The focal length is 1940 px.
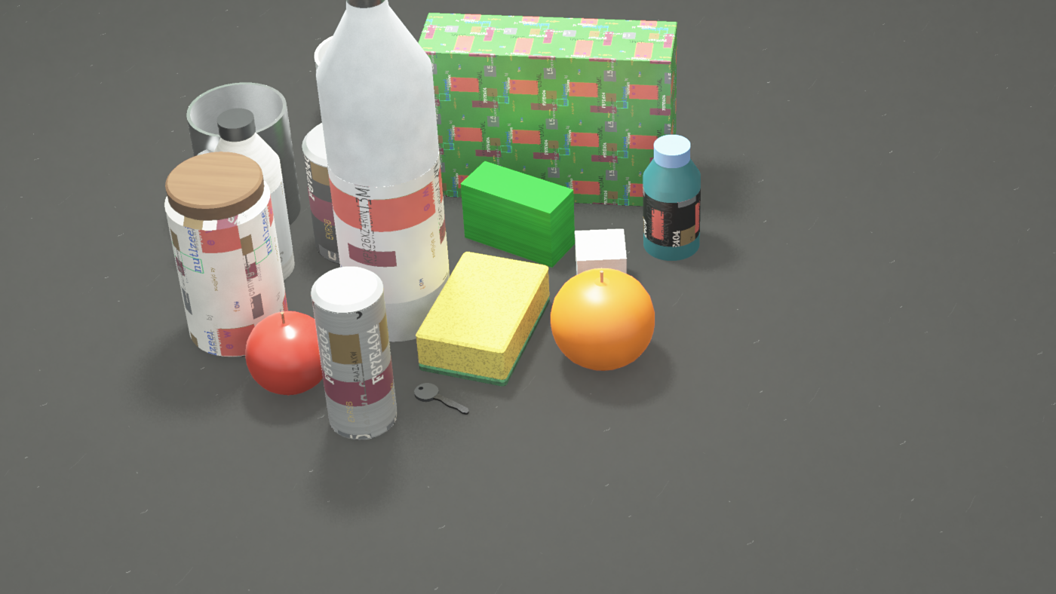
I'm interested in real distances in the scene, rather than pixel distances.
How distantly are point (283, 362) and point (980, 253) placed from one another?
0.60m

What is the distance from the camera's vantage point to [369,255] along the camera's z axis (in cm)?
153.2

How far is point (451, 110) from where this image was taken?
1.68 meters

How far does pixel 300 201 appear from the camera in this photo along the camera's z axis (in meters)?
1.74

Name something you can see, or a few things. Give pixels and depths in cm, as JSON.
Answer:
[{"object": "key", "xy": [433, 394], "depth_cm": 152.7}, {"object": "bottle", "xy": [671, 201], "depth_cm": 161.4}]

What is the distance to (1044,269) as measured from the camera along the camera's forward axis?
63.91 inches

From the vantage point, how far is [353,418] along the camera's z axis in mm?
1475

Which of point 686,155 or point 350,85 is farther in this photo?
point 686,155

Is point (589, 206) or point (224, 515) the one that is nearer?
point (224, 515)

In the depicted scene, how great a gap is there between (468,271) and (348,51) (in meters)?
0.24

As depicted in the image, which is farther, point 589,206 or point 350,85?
point 589,206

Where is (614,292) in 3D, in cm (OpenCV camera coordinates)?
(6.7, -0.4, 150.4)

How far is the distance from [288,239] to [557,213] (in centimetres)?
22.8

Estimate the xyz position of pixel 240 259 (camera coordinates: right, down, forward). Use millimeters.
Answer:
(-224, -29, 1512)

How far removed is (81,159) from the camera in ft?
5.94

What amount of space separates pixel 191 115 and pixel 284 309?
8.22 inches

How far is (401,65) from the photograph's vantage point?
144.2 cm

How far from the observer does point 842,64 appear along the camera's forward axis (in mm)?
1884
